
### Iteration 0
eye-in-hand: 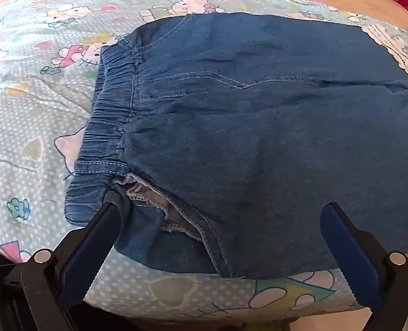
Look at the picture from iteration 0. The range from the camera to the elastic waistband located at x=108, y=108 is 19.1 cm.
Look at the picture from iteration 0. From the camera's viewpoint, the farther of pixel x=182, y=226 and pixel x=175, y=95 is pixel x=175, y=95.

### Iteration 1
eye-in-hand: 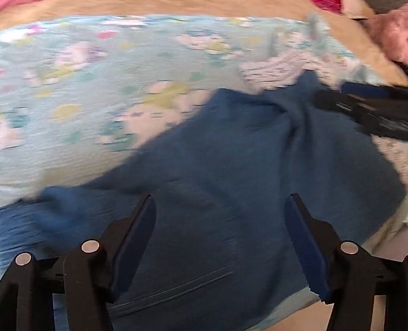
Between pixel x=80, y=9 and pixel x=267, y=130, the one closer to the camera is pixel x=267, y=130.
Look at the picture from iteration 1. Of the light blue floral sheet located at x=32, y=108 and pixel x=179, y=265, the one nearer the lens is pixel x=179, y=265.
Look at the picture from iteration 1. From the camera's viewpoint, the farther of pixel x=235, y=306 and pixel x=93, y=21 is pixel x=93, y=21.
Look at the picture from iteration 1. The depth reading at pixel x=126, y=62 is 31.9 cm.
